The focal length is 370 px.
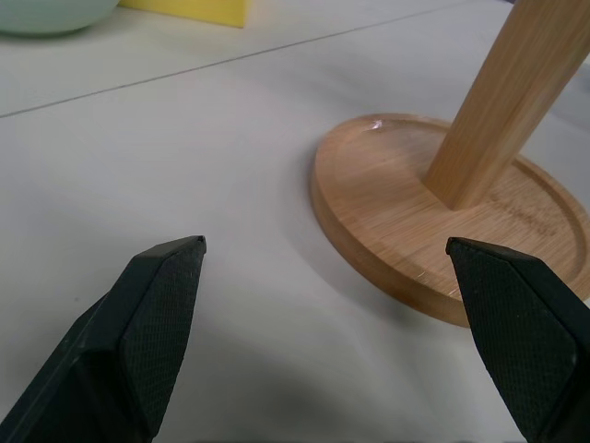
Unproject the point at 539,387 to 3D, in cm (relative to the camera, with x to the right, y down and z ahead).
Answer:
(4.4, 2.9, 6.4)

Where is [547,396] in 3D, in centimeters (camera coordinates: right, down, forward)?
(4.4, 3.0, 6.2)

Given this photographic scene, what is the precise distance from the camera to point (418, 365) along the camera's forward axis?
0.115 meters

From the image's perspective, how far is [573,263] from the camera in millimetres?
142

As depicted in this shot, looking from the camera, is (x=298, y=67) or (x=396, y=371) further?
(x=298, y=67)

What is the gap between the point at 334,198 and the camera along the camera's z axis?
0.144 metres

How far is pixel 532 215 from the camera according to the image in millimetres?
162

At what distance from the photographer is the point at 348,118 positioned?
0.741 feet

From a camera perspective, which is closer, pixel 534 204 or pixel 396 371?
pixel 396 371

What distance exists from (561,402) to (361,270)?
0.077m

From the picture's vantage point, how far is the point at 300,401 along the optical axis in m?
0.100

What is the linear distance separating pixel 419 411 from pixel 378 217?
6.9 cm

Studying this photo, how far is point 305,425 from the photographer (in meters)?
0.096

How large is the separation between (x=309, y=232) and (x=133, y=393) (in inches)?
3.92

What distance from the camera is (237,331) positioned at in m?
0.112

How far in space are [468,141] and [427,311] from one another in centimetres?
6.6

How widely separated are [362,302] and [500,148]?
0.075m

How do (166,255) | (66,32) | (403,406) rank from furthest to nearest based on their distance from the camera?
(66,32), (403,406), (166,255)

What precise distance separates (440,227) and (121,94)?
0.179 metres

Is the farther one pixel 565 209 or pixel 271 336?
pixel 565 209

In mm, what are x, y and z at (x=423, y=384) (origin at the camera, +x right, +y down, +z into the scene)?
(39, 50, 111)

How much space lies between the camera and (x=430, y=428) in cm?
10.1

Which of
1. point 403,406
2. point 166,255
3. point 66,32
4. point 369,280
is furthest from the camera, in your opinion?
point 66,32
